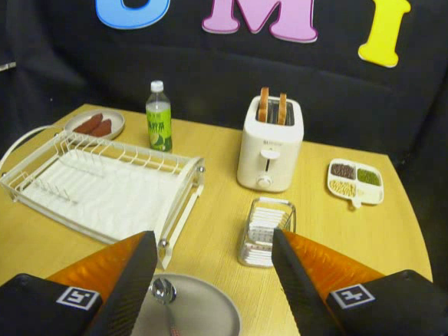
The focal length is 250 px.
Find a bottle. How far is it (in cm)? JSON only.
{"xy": [159, 105], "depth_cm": 54.8}
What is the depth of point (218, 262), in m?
0.363
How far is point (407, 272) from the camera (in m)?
0.065
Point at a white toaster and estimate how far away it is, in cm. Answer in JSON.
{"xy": [271, 140], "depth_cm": 45.5}
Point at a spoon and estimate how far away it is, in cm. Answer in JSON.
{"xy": [163, 289], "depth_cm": 29.6}
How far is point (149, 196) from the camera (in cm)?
47.3
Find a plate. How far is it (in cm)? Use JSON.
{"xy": [111, 114], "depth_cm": 76.1}
